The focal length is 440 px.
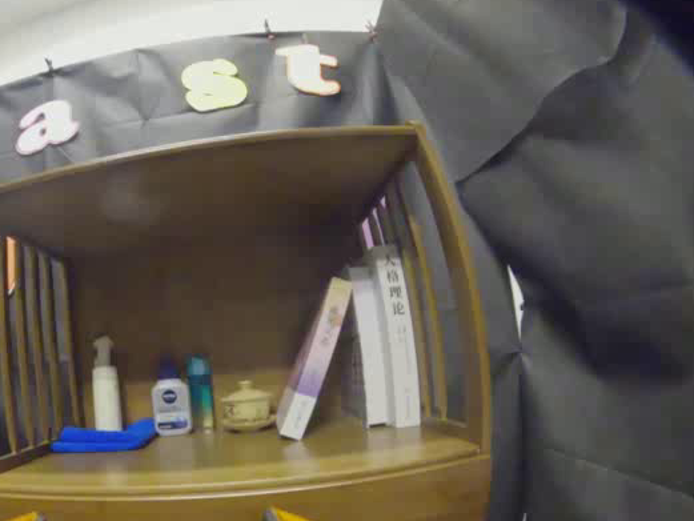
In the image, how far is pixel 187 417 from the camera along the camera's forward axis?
610 millimetres

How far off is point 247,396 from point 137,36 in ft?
4.74

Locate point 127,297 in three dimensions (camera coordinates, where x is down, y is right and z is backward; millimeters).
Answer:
(67, -378, -686)

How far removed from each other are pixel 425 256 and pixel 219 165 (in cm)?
28.2

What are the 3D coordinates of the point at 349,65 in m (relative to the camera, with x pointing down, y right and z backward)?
(-0.707, 0.083, -1.277)

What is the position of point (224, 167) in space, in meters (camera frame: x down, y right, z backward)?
(-0.130, -0.135, -0.499)

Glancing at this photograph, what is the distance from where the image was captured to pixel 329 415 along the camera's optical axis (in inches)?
27.20

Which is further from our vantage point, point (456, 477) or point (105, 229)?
point (105, 229)

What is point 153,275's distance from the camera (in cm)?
71.0

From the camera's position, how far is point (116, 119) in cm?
105.4

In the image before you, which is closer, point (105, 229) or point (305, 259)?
point (105, 229)

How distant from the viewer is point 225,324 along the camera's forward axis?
28.04 inches

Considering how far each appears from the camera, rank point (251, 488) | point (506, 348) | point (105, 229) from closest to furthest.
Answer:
point (251, 488)
point (105, 229)
point (506, 348)

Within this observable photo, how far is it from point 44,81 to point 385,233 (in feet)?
4.05

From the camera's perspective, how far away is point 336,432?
0.56 m

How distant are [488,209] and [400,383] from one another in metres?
0.81

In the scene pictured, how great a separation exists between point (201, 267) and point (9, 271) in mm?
327

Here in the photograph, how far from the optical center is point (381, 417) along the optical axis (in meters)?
0.56

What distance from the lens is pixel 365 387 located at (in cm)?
57.2

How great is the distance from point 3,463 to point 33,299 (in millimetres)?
301

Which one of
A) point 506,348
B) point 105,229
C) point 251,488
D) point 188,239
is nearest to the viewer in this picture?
point 251,488

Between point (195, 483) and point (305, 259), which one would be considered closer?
point (195, 483)

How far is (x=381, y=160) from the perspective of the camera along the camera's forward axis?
1.853 ft
